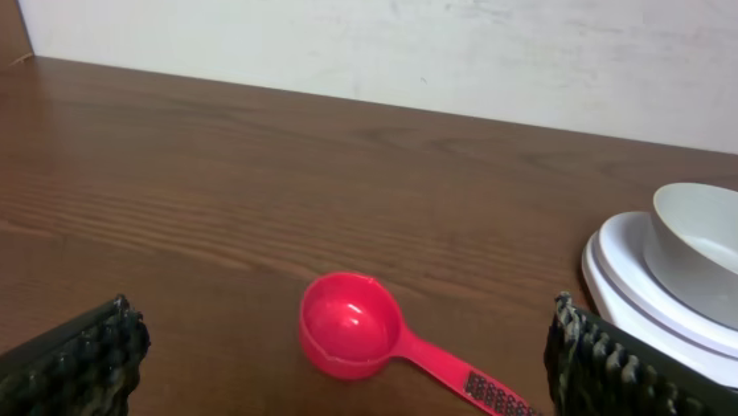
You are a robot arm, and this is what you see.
Input: In a vertically flipped version of this photo, is the scale seen at 721,351 on the right or left?
Output: right
Input: If every pixel's x were replaced by width minus x, which side would the scale seen at 721,351 land on, right or left?
Output: left
